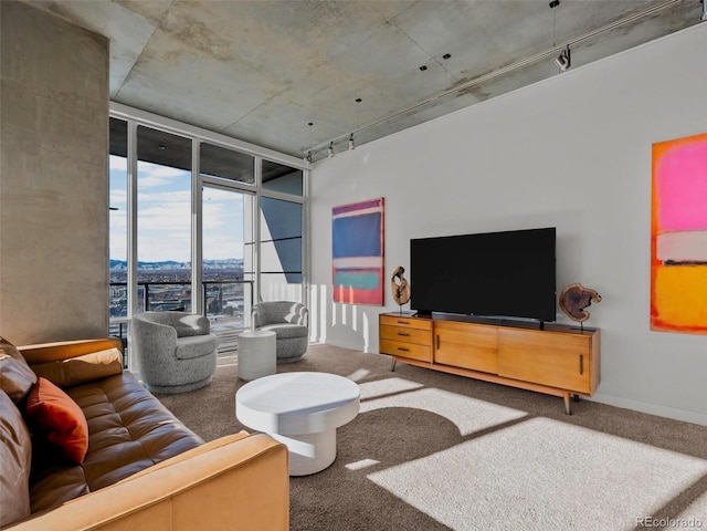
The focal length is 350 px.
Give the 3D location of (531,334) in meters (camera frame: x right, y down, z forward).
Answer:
(1.59, 0.62, 3.11)

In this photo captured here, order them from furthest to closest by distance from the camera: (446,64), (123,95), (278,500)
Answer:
1. (123,95)
2. (446,64)
3. (278,500)

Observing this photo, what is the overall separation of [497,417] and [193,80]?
14.1 ft

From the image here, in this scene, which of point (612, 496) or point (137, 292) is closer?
point (612, 496)

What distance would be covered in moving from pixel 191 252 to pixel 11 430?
12.2 ft

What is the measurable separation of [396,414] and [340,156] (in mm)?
4098

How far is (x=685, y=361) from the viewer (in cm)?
277

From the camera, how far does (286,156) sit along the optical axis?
5.76 metres

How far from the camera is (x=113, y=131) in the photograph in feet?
13.3

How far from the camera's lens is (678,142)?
111 inches

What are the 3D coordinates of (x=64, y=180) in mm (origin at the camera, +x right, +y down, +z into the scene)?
(-2343, -685, 2826)

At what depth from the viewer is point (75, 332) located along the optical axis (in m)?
2.85

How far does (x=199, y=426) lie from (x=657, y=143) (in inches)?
171

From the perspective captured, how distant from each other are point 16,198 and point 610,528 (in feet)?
13.8

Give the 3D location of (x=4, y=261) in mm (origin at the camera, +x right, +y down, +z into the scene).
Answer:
(-2549, -28, 2549)

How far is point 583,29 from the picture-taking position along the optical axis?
9.31 feet

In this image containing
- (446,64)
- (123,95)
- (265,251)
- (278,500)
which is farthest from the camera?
(265,251)

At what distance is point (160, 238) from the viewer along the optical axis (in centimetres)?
435

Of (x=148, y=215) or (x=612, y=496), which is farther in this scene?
(x=148, y=215)

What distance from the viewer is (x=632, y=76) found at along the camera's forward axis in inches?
120

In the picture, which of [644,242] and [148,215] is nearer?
[644,242]

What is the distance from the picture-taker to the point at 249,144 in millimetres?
5238

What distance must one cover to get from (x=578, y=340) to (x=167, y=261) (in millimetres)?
4551
